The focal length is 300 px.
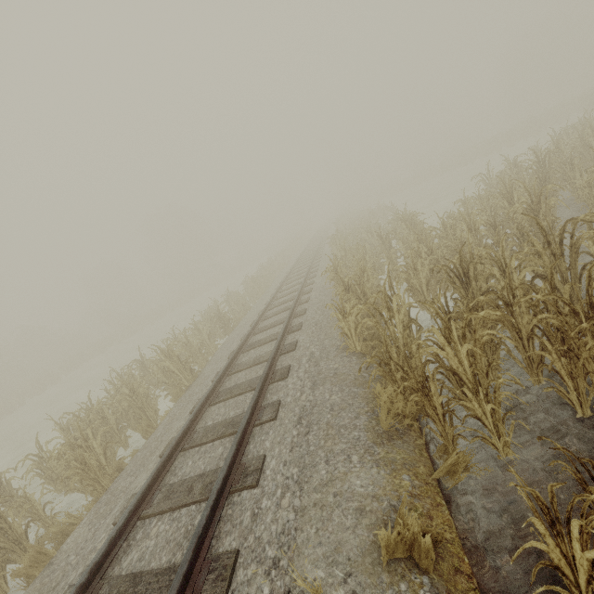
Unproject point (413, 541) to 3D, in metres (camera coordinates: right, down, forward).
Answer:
(1.02, 2.15, 2.61)

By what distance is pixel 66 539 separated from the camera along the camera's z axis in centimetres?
541

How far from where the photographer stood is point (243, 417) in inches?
199

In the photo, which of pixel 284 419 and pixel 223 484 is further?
pixel 284 419

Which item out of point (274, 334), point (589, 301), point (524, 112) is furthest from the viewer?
point (524, 112)

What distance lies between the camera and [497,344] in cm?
422

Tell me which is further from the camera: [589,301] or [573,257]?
[573,257]

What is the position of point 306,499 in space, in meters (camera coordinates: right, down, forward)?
(0.11, 2.37, 3.47)

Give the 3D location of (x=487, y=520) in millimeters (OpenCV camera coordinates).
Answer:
(1919, 2246, 2988)

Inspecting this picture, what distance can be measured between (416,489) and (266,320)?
8.22 meters

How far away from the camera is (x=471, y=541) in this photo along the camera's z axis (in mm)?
2875

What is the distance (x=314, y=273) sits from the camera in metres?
15.2

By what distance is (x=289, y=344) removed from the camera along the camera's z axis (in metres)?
7.62

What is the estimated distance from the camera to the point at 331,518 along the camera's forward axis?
3.12 m

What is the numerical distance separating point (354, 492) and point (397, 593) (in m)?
0.94

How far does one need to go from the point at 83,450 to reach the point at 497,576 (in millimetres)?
7392

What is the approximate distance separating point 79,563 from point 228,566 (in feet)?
8.94

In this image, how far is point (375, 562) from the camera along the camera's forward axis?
262 centimetres

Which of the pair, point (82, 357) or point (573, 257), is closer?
point (573, 257)

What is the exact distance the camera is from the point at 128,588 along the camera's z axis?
3244 mm

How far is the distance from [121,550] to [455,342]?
16.5 feet

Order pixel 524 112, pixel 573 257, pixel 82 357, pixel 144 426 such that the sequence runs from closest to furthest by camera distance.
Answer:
pixel 573 257
pixel 144 426
pixel 82 357
pixel 524 112
